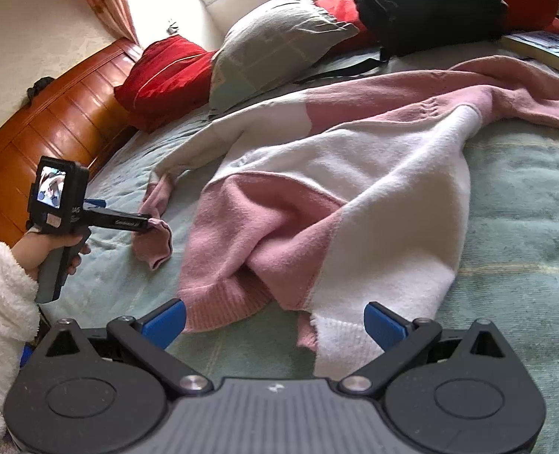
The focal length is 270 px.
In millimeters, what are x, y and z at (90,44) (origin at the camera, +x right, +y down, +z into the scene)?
(-1102, -1095, 1072)

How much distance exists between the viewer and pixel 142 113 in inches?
38.95

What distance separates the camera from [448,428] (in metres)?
0.04

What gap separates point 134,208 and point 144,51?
1.06m

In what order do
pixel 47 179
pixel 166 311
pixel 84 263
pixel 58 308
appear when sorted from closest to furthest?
pixel 166 311
pixel 47 179
pixel 58 308
pixel 84 263

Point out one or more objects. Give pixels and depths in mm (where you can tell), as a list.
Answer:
- pink-and-white sweater (360, 177): 252 mm
- grey pillow (270, 46): 604 mm
- wooden headboard (63, 106): 948 mm
- red cushion (162, 80): 956 mm
- bed (527, 214)

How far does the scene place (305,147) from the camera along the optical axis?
28.6 cm

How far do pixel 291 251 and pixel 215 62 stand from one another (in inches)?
31.11

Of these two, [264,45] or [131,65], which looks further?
[131,65]

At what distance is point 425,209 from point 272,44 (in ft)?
2.08

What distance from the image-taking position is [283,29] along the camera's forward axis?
1.927ft

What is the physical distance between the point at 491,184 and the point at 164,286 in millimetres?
369

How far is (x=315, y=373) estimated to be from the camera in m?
0.16

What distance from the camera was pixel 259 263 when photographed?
0.22 meters

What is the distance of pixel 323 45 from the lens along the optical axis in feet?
1.84

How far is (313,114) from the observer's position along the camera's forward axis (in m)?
0.35

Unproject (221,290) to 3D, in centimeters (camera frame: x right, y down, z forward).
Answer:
(-4.6, 5.0, 21.4)

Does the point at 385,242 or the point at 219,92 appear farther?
the point at 219,92
